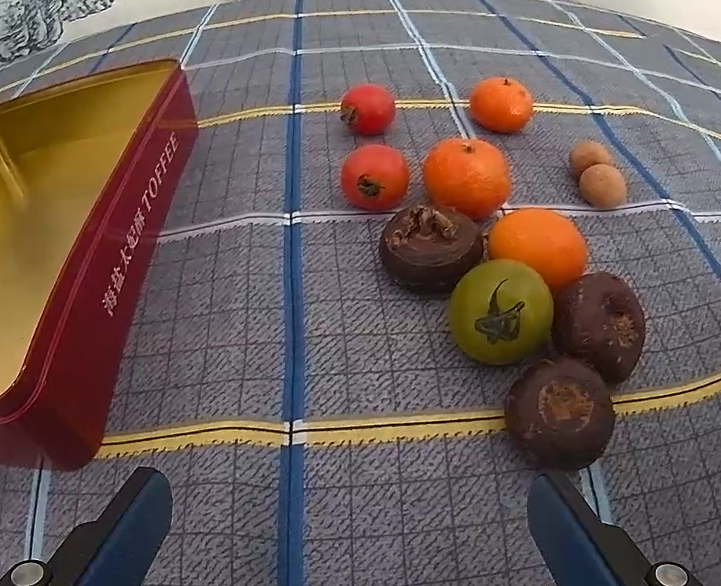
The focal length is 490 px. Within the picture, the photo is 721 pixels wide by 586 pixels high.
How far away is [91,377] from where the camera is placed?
153 mm

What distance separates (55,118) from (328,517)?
0.32 metres

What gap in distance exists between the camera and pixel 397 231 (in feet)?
0.64

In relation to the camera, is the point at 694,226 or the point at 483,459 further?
the point at 694,226

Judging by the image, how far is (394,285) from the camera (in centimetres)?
20.1

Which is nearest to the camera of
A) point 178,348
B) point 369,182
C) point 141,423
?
point 141,423

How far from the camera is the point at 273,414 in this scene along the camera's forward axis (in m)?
0.16

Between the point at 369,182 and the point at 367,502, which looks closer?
the point at 367,502

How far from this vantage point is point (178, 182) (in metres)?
0.25

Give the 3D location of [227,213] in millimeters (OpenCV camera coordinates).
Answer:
(-66, -40, 232)

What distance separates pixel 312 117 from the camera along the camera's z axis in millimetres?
290

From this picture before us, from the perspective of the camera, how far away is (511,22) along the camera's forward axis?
430 millimetres

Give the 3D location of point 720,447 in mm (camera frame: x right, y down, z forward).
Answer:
(144, 57, 145)

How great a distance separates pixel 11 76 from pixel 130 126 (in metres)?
0.35

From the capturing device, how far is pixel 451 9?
45.1 centimetres

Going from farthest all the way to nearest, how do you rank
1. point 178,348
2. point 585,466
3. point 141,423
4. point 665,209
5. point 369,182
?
point 665,209 > point 369,182 > point 178,348 > point 141,423 > point 585,466

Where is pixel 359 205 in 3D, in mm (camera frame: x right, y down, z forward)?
(0, -41, 225)

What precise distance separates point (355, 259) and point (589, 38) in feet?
1.35

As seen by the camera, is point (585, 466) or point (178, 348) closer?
point (585, 466)

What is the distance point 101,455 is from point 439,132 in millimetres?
246

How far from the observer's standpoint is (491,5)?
469mm

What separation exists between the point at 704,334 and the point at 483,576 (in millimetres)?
148

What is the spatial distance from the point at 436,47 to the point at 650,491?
36.0cm
